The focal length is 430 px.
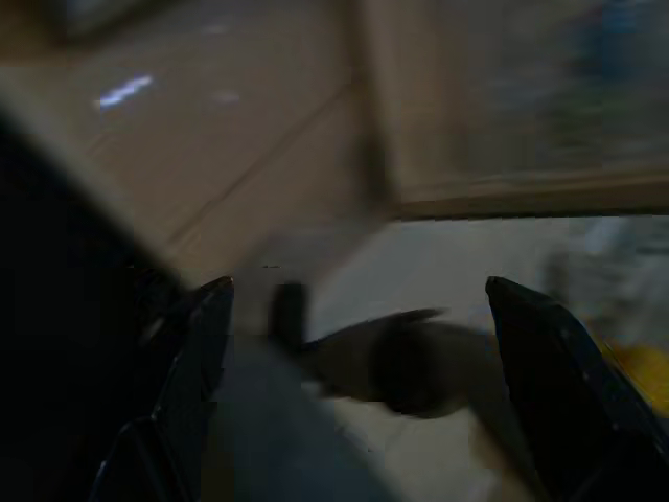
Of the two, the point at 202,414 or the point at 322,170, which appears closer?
the point at 202,414

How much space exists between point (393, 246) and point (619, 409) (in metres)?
0.782

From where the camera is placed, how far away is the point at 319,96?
0.772m

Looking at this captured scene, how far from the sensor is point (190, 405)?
0.077 m

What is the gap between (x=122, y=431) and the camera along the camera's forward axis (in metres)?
0.062

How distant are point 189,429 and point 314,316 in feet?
2.212

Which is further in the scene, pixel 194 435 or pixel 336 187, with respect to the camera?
pixel 336 187

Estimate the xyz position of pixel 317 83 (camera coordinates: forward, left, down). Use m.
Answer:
(0.768, 0.037, -0.298)

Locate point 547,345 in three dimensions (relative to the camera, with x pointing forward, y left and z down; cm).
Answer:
(8.0, -4.0, 1.9)

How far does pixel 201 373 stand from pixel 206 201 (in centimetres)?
58.8

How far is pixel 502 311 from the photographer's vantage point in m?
0.103

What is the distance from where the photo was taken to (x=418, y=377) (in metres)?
0.357

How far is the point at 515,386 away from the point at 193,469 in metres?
0.070

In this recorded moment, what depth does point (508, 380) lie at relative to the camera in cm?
10.1

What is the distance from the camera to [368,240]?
0.821 metres

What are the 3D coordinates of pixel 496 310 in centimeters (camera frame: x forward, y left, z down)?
(10.8, -4.1, 1.6)

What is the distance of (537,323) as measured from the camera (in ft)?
0.275

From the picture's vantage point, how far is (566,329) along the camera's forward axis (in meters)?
0.080

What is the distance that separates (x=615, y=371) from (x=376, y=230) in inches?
29.97

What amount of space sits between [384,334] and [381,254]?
429 mm

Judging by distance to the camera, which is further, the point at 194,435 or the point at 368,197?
the point at 368,197
